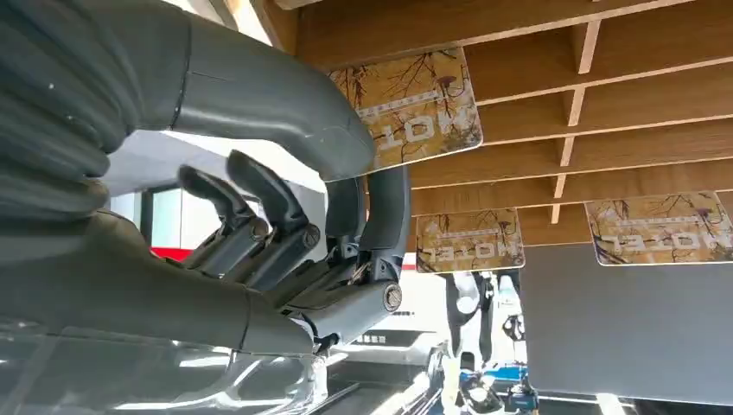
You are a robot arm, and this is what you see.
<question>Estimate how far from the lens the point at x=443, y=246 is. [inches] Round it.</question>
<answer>I'd estimate 8 in.</answer>
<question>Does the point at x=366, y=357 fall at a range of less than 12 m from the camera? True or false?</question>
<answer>True.</answer>
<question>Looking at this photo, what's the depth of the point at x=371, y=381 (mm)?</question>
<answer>Estimated at 7041 mm.</answer>
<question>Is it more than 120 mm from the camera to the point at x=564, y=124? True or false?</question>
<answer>True.</answer>
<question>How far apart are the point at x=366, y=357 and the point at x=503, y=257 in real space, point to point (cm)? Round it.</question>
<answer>Best guess: 763 cm.</answer>
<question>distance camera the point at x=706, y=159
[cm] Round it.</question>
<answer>The camera is 16 cm from the point at x=706, y=159.</answer>
